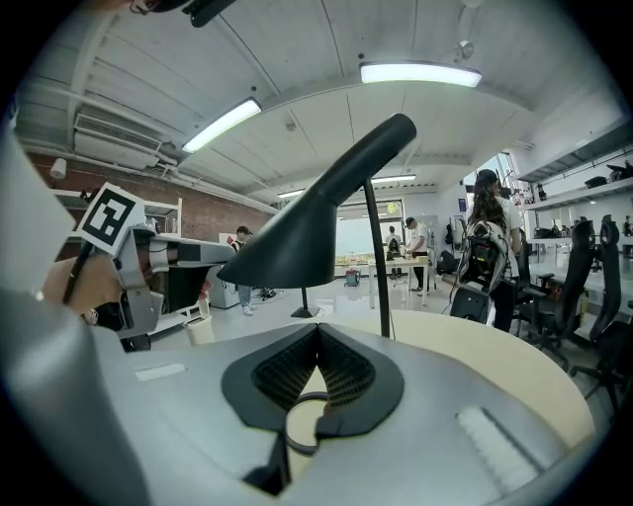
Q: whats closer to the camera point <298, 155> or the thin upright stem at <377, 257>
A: The thin upright stem at <377, 257> is closest.
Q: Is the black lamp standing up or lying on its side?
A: The lamp is standing upright.
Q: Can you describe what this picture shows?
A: A wide-angle view from a gripper shows a black desk lamp on a round pale table, with people, office chairs and shelves in a workshop-like room behind it.
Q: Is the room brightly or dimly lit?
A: The room is brightly lit.
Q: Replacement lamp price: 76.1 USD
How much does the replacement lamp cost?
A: 76.1 USD
